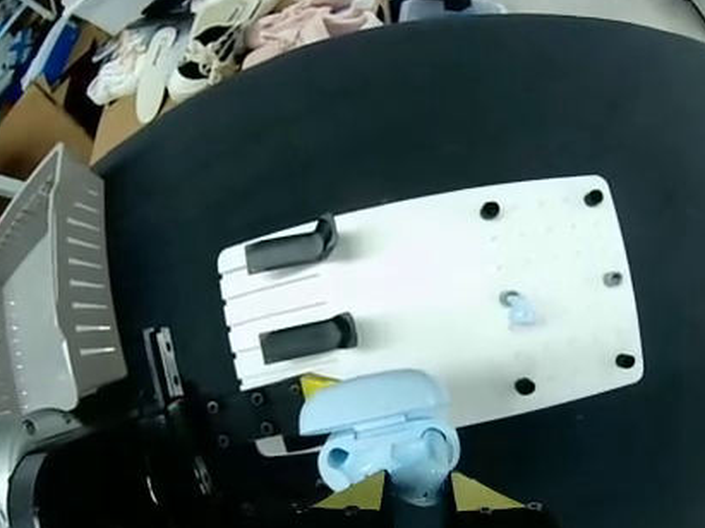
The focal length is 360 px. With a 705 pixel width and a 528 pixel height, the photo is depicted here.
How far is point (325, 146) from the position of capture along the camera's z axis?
0.898 feet

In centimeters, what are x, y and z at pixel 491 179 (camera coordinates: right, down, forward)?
(9.7, -6.5, 24.4)

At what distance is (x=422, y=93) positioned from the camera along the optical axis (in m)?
0.27

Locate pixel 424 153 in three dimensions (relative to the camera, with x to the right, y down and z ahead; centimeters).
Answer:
(5.0, -8.3, 25.7)

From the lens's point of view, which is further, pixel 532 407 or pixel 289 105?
pixel 289 105

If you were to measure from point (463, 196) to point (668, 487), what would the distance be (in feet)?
1.00

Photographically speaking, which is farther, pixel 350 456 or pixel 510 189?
pixel 510 189

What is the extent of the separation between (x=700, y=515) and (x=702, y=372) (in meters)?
0.16

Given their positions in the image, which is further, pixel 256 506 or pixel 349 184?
pixel 349 184

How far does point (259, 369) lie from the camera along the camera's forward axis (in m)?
0.25

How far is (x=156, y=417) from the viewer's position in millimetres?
124

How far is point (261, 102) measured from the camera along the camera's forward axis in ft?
0.97

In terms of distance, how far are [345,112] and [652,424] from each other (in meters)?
0.35

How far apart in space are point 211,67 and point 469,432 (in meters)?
0.69

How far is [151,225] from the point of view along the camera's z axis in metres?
0.30

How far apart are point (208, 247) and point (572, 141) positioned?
0.982ft

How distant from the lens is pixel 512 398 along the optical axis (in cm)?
21.1

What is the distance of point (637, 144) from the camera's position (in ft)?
0.73

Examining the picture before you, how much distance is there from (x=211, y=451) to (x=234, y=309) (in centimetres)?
13.9

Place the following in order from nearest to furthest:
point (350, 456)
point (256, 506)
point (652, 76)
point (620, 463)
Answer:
point (350, 456) < point (256, 506) < point (620, 463) < point (652, 76)

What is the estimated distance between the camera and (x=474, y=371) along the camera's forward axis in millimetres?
219

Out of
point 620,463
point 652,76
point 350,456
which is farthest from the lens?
point 652,76

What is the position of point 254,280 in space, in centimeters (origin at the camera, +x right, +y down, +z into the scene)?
(-7.2, 1.0, 26.0)
